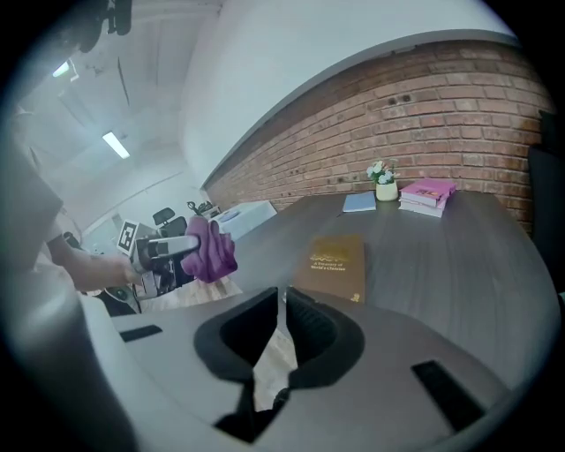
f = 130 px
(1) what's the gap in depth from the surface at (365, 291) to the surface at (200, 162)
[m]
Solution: 2.039 m
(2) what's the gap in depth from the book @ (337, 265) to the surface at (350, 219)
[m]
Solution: 0.237 m
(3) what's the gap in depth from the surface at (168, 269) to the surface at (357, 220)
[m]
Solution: 0.277 m
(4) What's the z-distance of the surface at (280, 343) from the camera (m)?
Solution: 0.207 m
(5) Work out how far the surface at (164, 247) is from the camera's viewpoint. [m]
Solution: 0.180 m
